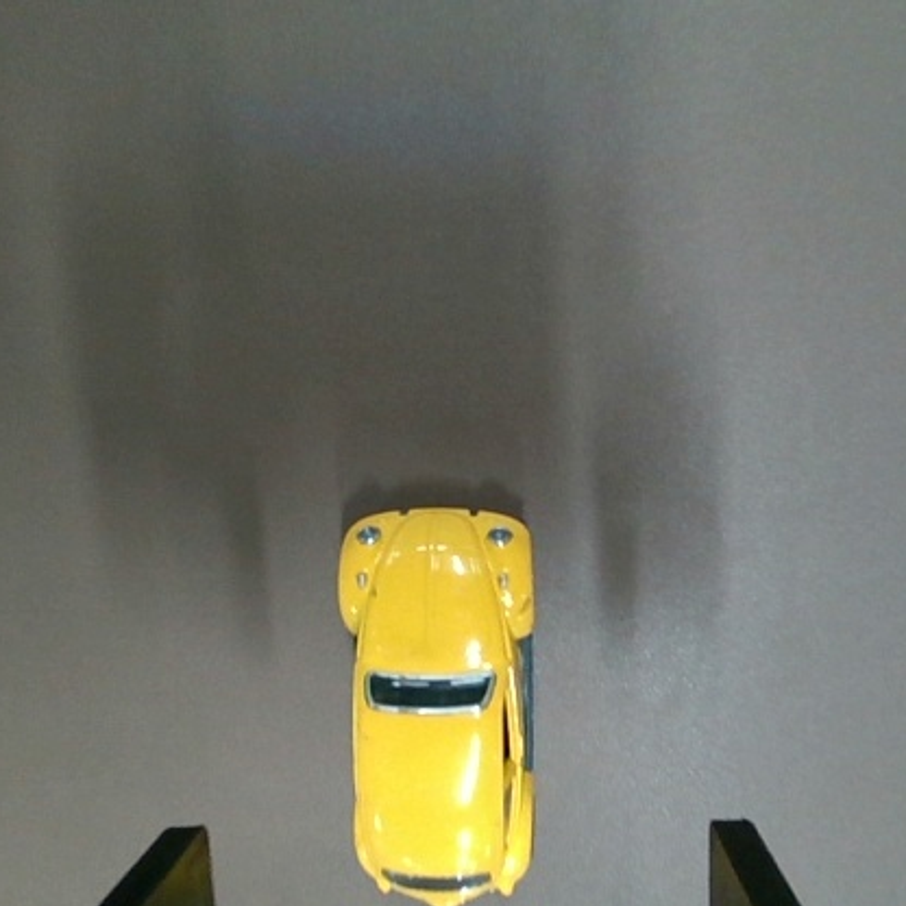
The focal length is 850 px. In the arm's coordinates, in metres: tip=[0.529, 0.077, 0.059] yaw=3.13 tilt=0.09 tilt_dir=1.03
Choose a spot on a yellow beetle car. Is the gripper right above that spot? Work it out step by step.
Yellow beetle car: pixel (438, 700)
Where the gripper would land: (471, 788)
Error right in the image ≈ -0.007 m
Error up in the image ≈ 0.020 m
Image right, in the arm's axes = (cos(yaw), sin(yaw)) = (cos(3.13), sin(3.13)) = (-1.000, 0.012)
Image up, in the arm's axes = (-sin(yaw), cos(yaw)) = (-0.012, -1.000)
Move = error right * image right + error up * image up = -0.007 * (-1.000, 0.012) + 0.020 * (-0.012, -1.000) = (0.007, -0.020) m
Goal = tip + move = (0.529, 0.077) + (0.007, -0.020) = (0.536, 0.057) m
Distance to move = sqrt(0.007^2 + (-0.020)^2) = 0.021 m
Lined up (within 0.02 m)? 0.021 >= 0.02, so no
